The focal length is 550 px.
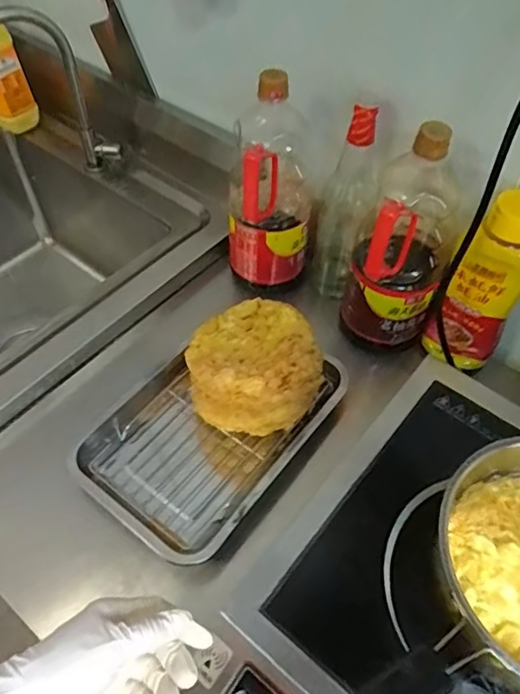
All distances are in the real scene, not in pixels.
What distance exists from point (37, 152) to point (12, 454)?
2.245ft

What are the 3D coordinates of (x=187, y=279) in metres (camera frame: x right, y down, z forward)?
(-0.111, -0.103, 0.841)

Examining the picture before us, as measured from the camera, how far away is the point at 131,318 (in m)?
0.784

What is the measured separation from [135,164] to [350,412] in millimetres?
598

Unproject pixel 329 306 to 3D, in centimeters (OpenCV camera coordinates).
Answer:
(10.6, -6.2, 84.8)

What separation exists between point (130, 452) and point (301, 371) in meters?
0.232

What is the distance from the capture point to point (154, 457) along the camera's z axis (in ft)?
2.167

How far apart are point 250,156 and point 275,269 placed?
0.173m

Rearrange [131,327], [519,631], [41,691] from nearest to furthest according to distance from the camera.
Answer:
[41,691], [519,631], [131,327]

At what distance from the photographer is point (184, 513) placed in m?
0.618

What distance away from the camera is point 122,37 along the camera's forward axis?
957 millimetres

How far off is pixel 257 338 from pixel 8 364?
0.331 meters

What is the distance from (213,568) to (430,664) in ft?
0.969

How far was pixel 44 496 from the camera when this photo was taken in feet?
2.257

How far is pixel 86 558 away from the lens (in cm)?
64.1

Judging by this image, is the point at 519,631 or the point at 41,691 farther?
the point at 519,631

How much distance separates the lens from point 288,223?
73.9 centimetres

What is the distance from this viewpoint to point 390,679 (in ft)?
1.130

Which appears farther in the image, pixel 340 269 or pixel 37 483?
pixel 340 269

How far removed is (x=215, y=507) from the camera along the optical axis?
2.072 feet

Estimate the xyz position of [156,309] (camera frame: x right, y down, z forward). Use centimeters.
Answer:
(-15.4, -5.5, 82.1)

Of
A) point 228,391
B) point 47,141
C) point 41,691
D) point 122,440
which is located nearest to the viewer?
point 41,691

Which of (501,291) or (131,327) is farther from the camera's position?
(131,327)
